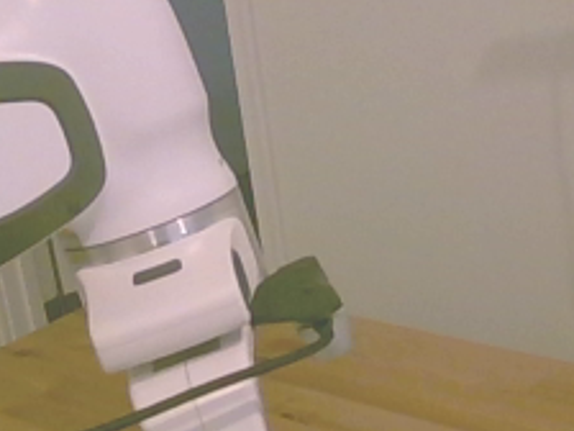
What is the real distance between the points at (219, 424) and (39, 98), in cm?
14.7
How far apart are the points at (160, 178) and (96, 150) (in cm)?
3.6
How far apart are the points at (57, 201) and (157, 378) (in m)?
0.081
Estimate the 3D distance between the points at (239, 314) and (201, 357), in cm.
2.3
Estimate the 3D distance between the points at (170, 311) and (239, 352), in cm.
3.2
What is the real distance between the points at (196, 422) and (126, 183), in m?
0.107
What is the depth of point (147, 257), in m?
0.436
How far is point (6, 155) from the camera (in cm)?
39.1
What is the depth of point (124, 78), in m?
0.430
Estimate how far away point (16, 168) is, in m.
0.392
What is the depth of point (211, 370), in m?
0.397
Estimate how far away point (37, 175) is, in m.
0.396
